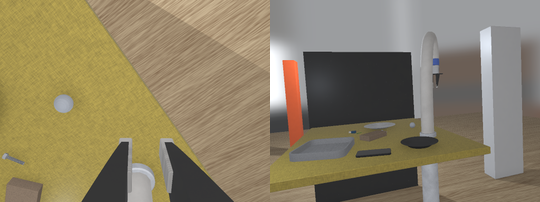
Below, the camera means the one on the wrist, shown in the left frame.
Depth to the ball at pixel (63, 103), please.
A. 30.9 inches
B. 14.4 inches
B. 14.4 inches
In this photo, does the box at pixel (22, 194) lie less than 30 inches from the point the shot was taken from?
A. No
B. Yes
B. Yes
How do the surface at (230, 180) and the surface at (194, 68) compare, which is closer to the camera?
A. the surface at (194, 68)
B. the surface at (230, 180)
A. the surface at (194, 68)
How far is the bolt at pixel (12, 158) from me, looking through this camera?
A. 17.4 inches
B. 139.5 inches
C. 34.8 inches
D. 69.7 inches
A. 17.4 inches
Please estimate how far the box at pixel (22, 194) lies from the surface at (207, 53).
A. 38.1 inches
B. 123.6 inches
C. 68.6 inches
A. 38.1 inches
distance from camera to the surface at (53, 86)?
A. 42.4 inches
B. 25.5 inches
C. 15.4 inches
C. 15.4 inches
